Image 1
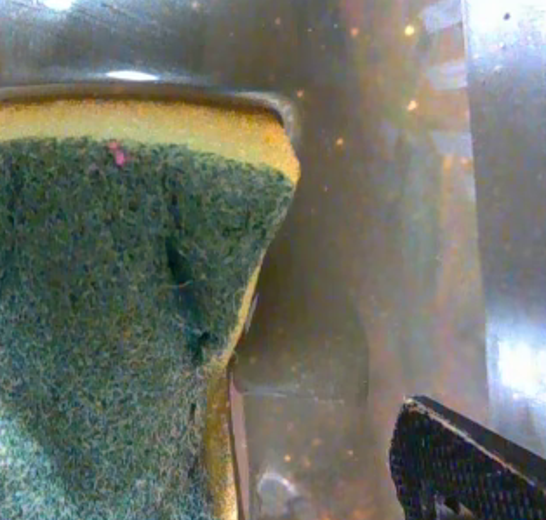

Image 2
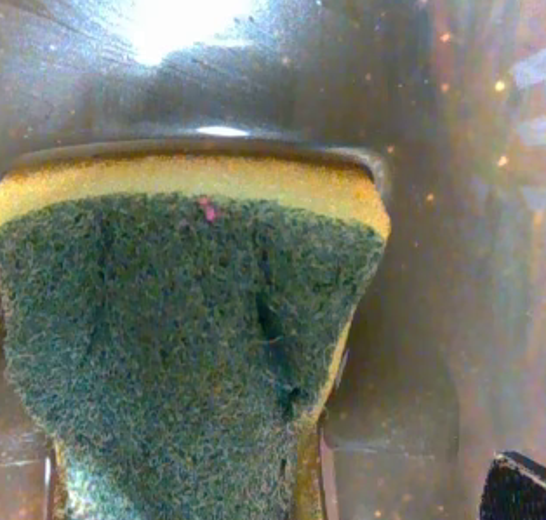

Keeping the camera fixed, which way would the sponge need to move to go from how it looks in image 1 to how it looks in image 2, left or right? right
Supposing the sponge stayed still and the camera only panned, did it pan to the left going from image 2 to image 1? no
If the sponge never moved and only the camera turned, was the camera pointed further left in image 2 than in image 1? yes
